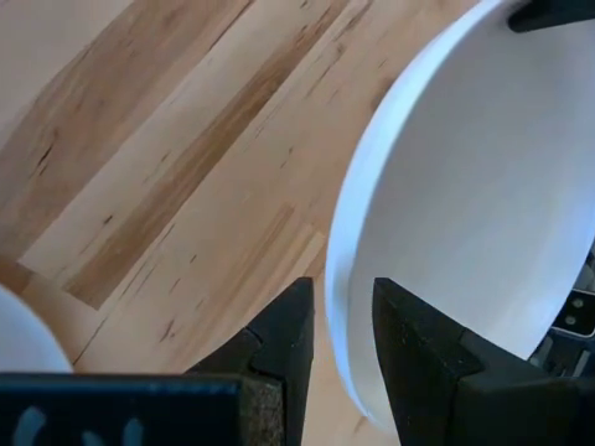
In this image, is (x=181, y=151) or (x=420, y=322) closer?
(x=420, y=322)

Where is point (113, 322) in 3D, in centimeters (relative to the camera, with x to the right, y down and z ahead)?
(-9.8, 5.3, 21.6)

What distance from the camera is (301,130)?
0.263 metres

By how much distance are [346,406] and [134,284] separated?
16.9 centimetres

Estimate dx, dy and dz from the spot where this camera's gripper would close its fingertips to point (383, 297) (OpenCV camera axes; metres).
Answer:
(0.007, -0.002, -0.015)

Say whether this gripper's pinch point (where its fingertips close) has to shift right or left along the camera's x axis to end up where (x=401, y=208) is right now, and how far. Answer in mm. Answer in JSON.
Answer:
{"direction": "right", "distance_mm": 26}

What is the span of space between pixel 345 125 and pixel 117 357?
200 millimetres

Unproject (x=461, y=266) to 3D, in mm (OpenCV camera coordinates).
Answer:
(79, 21, 190)

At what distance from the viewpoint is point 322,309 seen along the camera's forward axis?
0.272 meters

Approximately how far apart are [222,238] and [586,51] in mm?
202

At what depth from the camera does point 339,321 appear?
0.394 ft

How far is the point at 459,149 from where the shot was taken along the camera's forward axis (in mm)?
162

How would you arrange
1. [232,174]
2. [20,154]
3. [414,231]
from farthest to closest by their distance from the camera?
[232,174], [20,154], [414,231]

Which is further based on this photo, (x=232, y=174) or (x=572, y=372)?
(x=572, y=372)

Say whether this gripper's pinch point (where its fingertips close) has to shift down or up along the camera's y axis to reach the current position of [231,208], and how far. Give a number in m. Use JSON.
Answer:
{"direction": "up", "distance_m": 0.029}

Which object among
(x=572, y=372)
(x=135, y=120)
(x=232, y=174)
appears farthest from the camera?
(x=572, y=372)

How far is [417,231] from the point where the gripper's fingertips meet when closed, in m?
0.069

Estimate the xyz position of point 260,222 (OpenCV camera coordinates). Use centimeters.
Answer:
(-2.3, 0.0, 25.2)

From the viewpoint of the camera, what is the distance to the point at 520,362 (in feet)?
0.205

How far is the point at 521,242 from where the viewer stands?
20.6 cm

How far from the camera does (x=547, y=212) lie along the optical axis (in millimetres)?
207

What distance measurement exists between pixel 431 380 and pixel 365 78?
25.2 cm

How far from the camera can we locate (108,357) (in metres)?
0.216

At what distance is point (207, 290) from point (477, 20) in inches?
7.45

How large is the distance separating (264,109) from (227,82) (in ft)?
0.089

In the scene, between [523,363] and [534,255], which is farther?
[534,255]

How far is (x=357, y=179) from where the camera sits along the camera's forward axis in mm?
119
